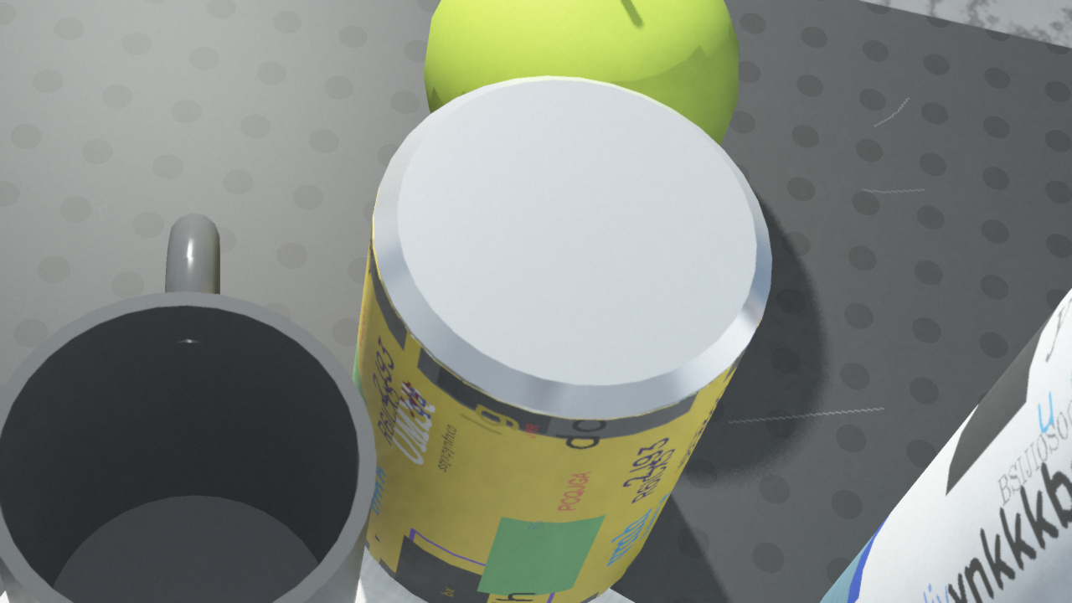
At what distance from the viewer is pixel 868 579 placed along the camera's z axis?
34.4 cm

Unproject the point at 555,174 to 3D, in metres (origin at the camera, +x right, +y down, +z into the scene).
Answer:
(0.004, -0.023, 0.314)

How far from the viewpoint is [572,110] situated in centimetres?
32.3

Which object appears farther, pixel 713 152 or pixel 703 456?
pixel 703 456

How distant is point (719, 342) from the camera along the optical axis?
0.302 m

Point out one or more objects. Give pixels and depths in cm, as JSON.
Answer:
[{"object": "can", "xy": [547, 334], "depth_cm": 29.7}]

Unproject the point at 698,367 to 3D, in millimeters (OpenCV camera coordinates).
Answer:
(28, 12, 299)

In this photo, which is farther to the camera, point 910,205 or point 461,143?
point 910,205

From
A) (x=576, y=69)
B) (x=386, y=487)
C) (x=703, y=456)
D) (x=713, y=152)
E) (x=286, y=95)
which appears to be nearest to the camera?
(x=713, y=152)

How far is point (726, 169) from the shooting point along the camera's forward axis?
321mm

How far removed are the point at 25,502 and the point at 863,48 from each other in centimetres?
27.6

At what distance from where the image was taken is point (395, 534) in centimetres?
36.3

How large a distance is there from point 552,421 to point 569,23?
12.4 centimetres

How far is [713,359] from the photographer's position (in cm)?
30.1

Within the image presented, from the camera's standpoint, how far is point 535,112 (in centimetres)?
32.1

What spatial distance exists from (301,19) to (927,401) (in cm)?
19.5

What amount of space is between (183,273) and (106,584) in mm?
83

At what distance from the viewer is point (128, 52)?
45.0cm
